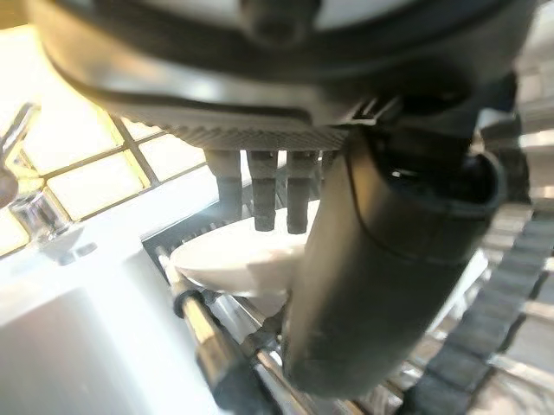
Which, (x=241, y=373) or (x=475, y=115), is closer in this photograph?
(x=475, y=115)

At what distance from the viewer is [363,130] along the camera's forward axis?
0.176 ft

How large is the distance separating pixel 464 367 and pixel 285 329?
0.08 meters

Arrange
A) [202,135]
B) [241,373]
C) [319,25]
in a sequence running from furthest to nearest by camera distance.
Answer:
[241,373] > [202,135] > [319,25]

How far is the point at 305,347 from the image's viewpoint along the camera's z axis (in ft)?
0.24

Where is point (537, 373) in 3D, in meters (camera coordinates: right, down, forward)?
(0.091, 0.057, 0.095)

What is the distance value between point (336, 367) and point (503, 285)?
0.11m

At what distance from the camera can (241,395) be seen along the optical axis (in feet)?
0.36

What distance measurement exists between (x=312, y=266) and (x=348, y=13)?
0.171ft

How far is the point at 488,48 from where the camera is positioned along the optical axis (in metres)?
0.04

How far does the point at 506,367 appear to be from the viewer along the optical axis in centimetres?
10.2

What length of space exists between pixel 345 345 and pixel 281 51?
0.222 feet

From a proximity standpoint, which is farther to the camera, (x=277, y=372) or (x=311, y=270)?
(x=277, y=372)

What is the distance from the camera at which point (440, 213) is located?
0.05 metres

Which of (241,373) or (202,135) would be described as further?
(241,373)

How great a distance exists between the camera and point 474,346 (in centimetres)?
11.5

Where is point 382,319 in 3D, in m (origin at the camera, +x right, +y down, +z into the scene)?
(0.022, 0.024, 0.062)

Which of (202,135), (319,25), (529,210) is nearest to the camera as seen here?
(319,25)

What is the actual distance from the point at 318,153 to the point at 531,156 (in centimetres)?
19.2

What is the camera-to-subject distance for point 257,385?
0.375ft

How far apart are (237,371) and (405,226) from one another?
0.10 metres

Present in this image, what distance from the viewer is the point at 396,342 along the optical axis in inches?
2.57

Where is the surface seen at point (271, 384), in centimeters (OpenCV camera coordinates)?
(-1.0, 9.0, 14.3)
